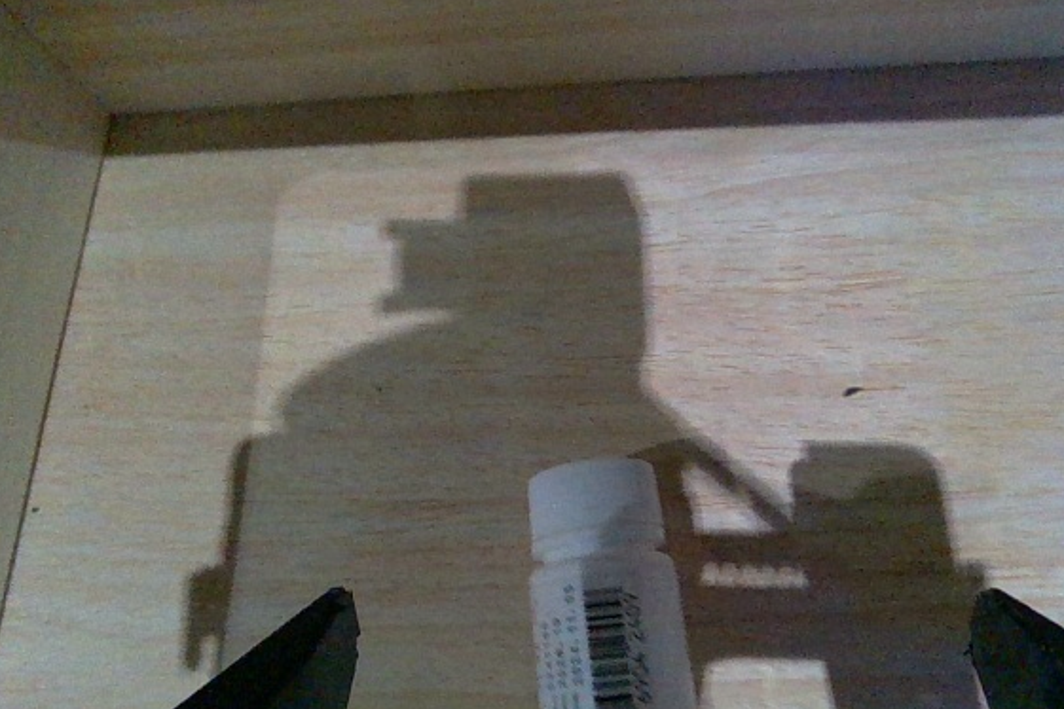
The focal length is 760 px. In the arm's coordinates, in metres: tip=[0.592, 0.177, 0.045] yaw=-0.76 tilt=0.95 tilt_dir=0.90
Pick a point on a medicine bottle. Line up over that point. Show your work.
Medicine bottle: at (607, 620)
Where the gripper would land: (664, 657)
Error right in the picture ≈ -0.010 m
Error up in the picture ≈ 0.006 m
Picture right, in the arm's axes = (cos(yaw), sin(yaw)) = (cos(-0.76), sin(-0.76)) = (0.725, -0.689)
Picture up, in the arm's axes = (-sin(yaw), cos(yaw)) = (0.689, 0.725)
Move = error right × picture right + error up × picture up = -0.010 × (0.725, -0.689) + 0.006 × (0.689, 0.725) = (-0.003, 0.011) m
Target = tip + move = (0.592, 0.177) + (-0.003, 0.011) = (0.589, 0.188) m
Length of the move = √((-0.003)² + 0.011²) = 0.011 m
Lined up before the move (within 0.02 m)? 0.011 < 0.02, so yes
